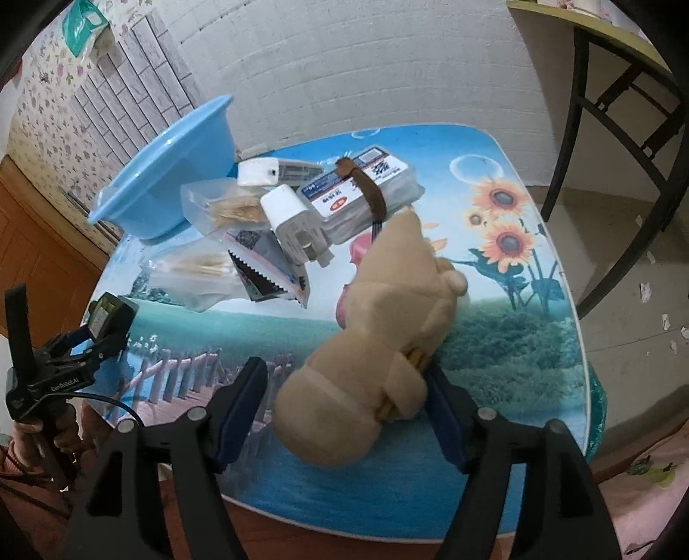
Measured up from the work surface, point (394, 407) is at 1.2 inches.
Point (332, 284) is 0.0 inches above the work surface.
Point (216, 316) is 0.0 inches above the work surface.
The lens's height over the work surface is 5.1 inches.
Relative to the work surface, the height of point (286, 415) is 1.6 inches.
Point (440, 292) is 1.5 inches above the work surface.
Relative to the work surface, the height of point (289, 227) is 1.3 inches.
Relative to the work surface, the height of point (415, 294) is 1.7 inches.
